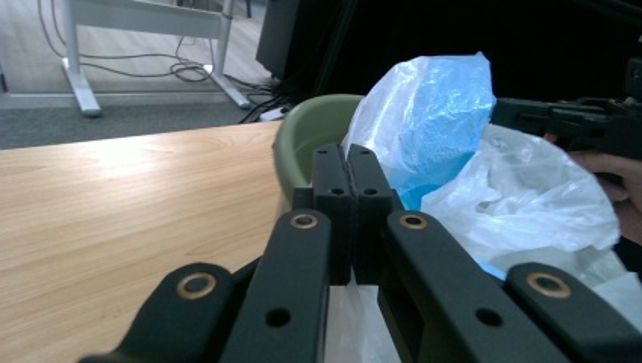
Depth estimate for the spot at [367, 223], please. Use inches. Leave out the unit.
3.4

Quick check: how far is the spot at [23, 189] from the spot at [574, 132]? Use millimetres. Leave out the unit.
504

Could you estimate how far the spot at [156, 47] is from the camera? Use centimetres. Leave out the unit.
214.3

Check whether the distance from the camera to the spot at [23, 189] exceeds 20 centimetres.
yes

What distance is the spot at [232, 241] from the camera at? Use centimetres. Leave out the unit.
36.3

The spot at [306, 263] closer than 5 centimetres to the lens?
no

